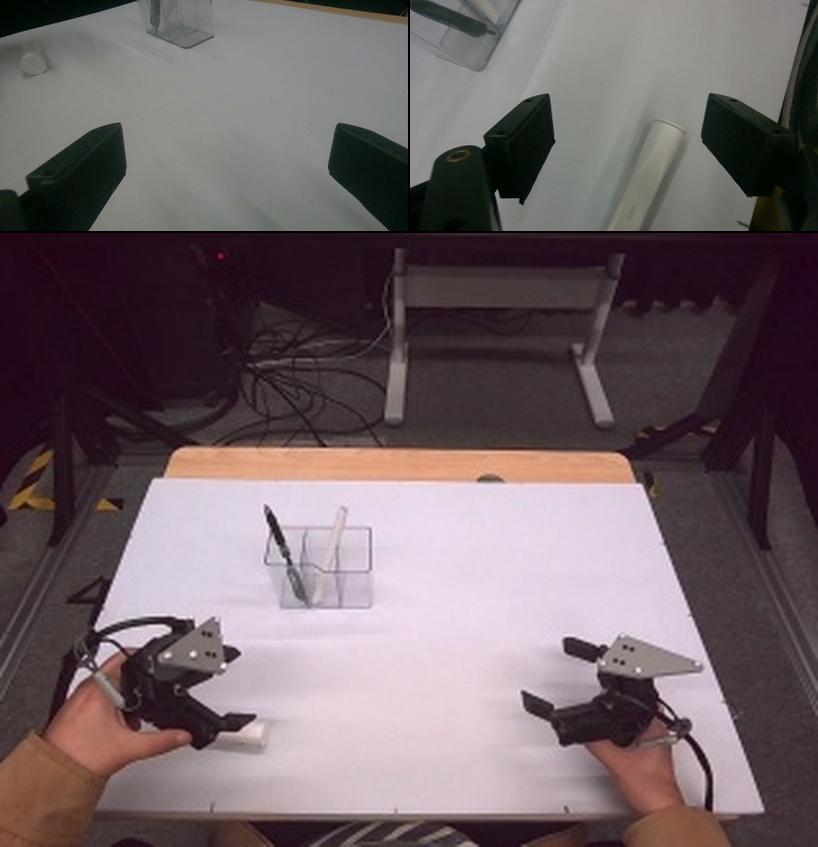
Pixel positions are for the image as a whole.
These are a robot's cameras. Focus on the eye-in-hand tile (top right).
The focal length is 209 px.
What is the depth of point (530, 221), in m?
0.161
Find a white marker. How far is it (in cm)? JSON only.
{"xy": [648, 181], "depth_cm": 13.9}
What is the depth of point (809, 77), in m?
0.197
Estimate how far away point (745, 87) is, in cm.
17.2
